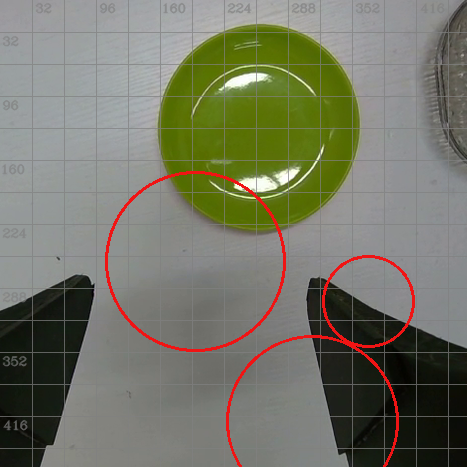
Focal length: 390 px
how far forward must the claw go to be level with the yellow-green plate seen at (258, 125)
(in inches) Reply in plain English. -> 7.3 inches along the approach axis.
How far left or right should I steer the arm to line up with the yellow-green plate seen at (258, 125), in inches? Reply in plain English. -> About 1.6 inches right, I think.
